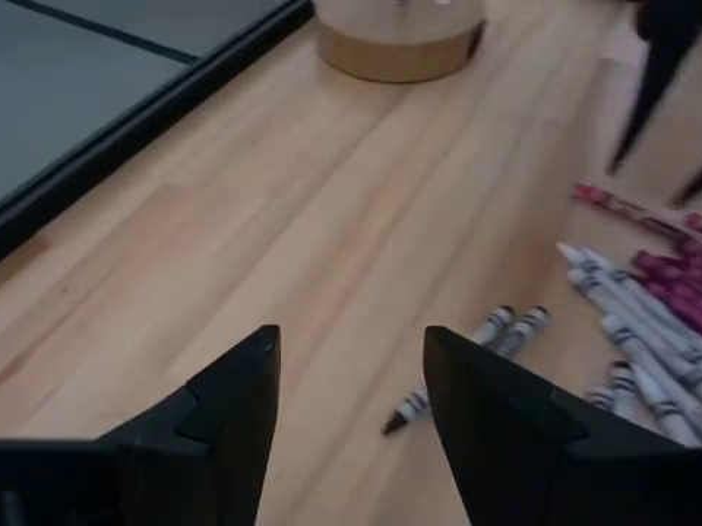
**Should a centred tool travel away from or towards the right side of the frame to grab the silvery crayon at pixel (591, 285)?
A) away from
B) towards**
B

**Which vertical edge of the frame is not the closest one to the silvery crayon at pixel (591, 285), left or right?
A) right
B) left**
B

